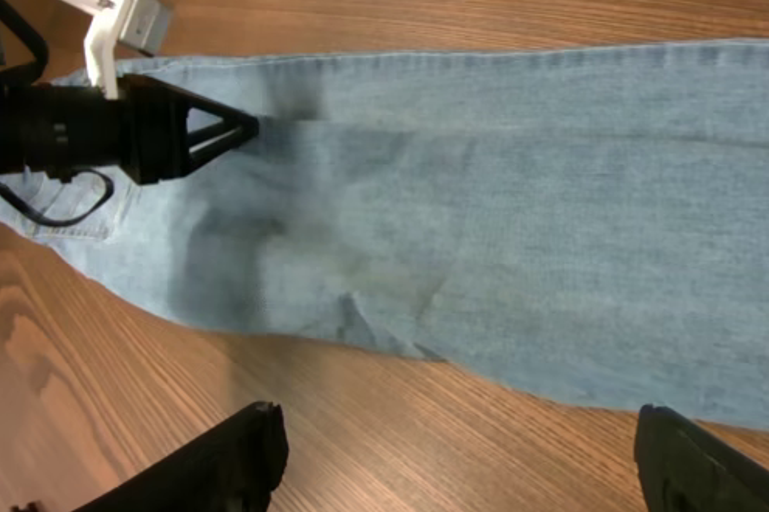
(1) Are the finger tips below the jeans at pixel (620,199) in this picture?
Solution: yes
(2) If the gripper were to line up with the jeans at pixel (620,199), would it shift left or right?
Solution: right
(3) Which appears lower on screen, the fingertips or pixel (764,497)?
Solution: pixel (764,497)
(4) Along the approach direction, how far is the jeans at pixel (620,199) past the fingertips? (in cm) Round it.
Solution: 19
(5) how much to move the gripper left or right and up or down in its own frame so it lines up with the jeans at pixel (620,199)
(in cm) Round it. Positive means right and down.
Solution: [9, 2]
